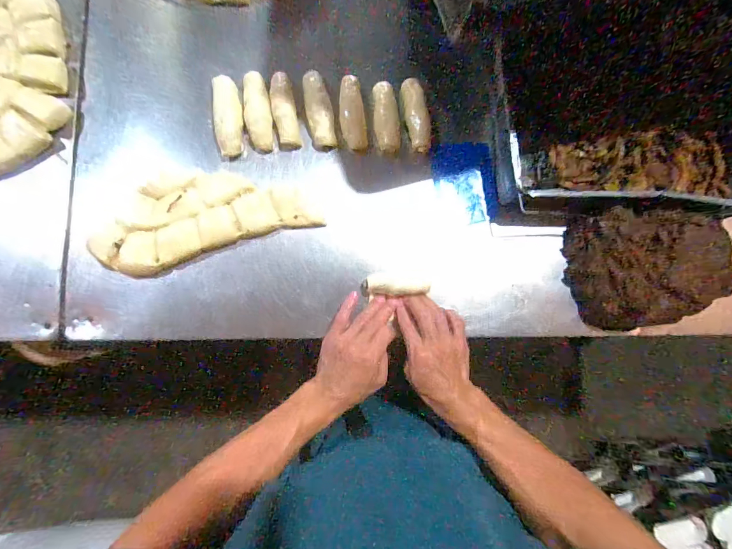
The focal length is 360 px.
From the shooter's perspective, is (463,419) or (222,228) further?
(222,228)

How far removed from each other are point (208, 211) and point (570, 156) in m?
0.507

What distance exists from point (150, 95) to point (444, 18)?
428mm

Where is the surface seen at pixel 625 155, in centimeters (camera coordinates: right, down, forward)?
(36.2, -16.6, 49.8)

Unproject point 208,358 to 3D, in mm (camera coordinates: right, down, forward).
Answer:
(-216, 115, 487)

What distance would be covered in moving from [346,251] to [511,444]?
30.9 cm

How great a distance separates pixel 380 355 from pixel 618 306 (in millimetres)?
327

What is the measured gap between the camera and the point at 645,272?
0.466 m

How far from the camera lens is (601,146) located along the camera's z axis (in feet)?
1.649

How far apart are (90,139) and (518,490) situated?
0.675m

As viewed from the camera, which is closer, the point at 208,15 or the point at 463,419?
the point at 463,419

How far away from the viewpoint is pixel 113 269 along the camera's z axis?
17.96 inches

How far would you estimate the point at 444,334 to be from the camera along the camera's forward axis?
443mm

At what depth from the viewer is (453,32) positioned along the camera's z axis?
0.505 m

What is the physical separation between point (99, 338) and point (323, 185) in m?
0.360

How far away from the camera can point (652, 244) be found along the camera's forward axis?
0.463 meters

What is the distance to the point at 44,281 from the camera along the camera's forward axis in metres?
0.471

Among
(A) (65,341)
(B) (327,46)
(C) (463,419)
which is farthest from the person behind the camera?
(B) (327,46)

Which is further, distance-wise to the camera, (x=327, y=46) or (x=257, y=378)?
(x=327, y=46)

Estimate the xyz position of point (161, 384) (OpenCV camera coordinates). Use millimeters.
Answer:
(-266, 142, 463)

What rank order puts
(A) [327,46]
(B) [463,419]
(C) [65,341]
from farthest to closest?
1. (A) [327,46]
2. (C) [65,341]
3. (B) [463,419]

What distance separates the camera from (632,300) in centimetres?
46.9

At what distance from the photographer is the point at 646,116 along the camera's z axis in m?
0.491
